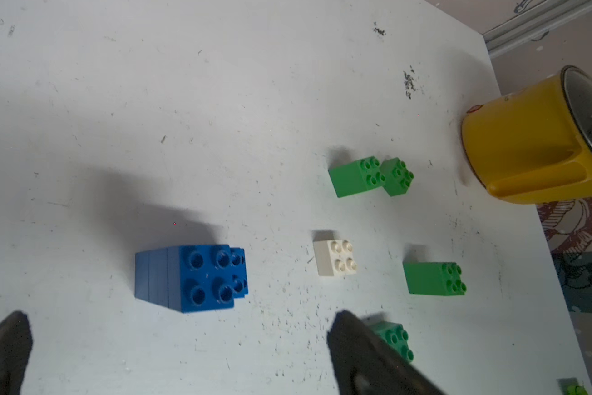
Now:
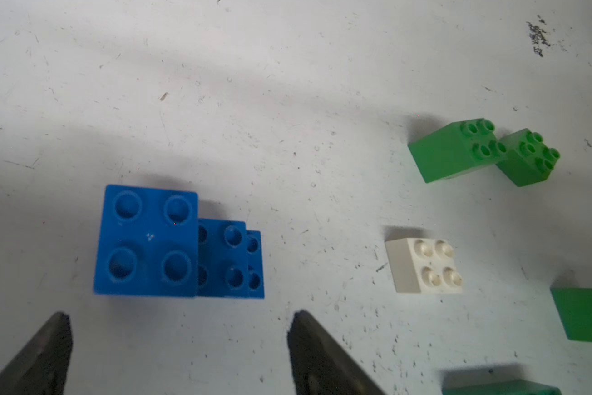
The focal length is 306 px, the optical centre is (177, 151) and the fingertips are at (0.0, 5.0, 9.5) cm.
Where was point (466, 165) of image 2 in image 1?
[362, 189]
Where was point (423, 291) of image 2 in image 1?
[335, 274]
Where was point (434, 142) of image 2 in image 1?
[344, 171]
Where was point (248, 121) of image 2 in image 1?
[224, 157]
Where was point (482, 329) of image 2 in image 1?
[365, 293]
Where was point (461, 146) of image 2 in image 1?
[360, 176]
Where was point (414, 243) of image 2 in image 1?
[331, 244]
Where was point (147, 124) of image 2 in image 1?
[152, 163]
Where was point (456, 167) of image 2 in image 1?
[356, 189]
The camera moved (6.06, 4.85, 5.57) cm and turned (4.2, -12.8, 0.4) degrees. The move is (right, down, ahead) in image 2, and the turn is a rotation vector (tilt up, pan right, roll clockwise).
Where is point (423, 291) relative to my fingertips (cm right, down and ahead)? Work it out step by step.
In image 1: (335, 274)
Lens distortion: small, but non-square pixels can throw off triangulation
Estimated depth ≈ 18.8 cm
Right of the camera ≈ 15.1 cm
Down from the camera ≈ 8.1 cm
Offset = (right, down, depth) - fingertips = (15.1, 8.1, 18.8) - (0.0, 5.0, 9.5) = (15.1, 3.1, 9.3) cm
If I closed now, would that point be between the fingertips? no
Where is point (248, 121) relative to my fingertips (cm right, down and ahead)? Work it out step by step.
In image 1: (224, 157)
Lens distortion: small
Corrected for the turn = (224, 157) rotated by (-4.2, 12.8, -0.4) degrees = (298, 180)
Shift in y = 180 - 121 = 59 px
Pixels from centre = 180 - 151 = 29 px
Depth = (focal length · move down - pixels from centre · move ahead) / shift = (306 · 4.85 - 29 · 5.57) / 59 = (1484.1 - 161.53) / 59 = 1322.57 / 59 = 22.4 cm
Right of the camera = (x - centre x) · depth / focal length = (248 - 177) · 22.4 / 306 = 5.2 cm
Down from the camera = (y - centre y) · depth / focal length = (121 - 151) · 22.4 / 306 = -2.2 cm
Offset = (right, down, depth) - fingertips = (5.2, -2.2, 22.4) - (0.0, 5.0, 9.5) = (5.2, -7.2, 12.9) cm
If I closed now, would that point be between the fingertips? no
